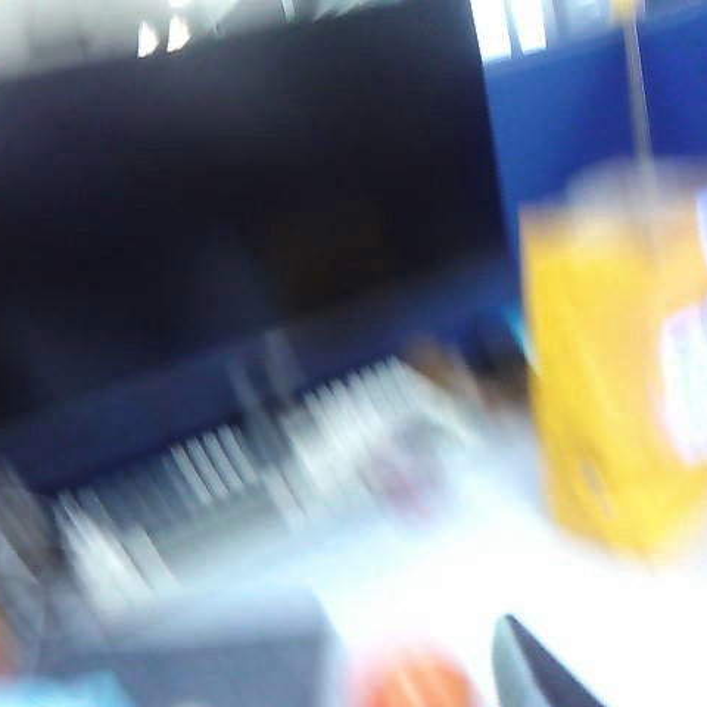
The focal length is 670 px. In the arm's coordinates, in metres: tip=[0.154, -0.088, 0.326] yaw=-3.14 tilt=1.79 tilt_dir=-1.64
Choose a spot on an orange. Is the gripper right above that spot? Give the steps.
Orange: at (413, 681)
Spot straight below the gripper: below the picture
Error right in the picture ≈ 0.005 m
Error up in the picture ≈ 0.230 m
Picture right, in the arm's axes = (cos(yaw), sin(yaw)) = (cos(-3.14), sin(-3.14)) = (-1.000, -0.002)
Picture up, in the arm's axes = (-sin(yaw), cos(yaw)) = (0.002, -1.000)
Move = error right * picture right + error up * picture up = 0.005 * (-1.000, -0.002) + 0.230 * (0.002, -1.000) = (-0.005, -0.230) m
Goal = tip + move = (0.154, -0.088) + (-0.005, -0.230) = (0.149, -0.318) m
Length of the move = sqrt((-0.005)^2 + (-0.230)^2) = 0.230 m
Lined up (within 0.02 m)? 0.230 >= 0.02, so no
